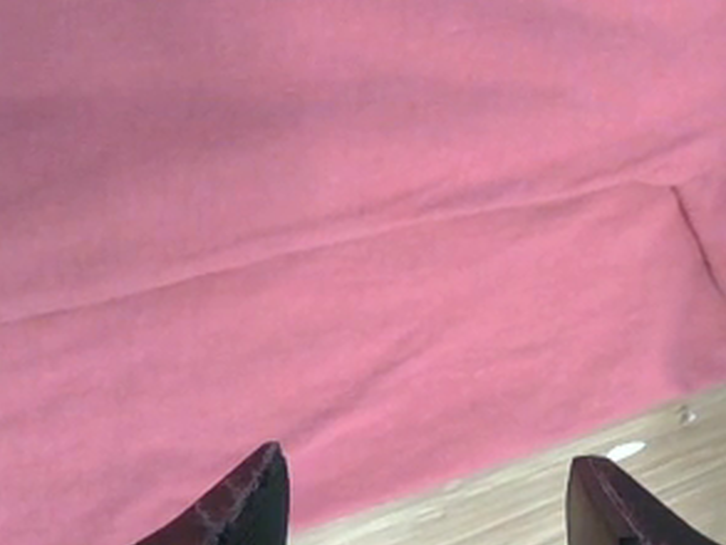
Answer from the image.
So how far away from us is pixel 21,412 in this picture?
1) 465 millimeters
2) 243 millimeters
2)
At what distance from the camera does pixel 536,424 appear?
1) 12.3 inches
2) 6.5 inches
1)
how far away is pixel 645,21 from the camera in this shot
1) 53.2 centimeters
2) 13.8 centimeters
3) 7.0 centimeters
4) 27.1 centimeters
4)
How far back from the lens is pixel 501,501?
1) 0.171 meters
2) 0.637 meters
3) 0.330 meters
3)
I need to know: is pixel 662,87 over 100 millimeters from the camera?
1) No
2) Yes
2)
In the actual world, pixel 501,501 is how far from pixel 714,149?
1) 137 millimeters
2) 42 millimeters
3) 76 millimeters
1)
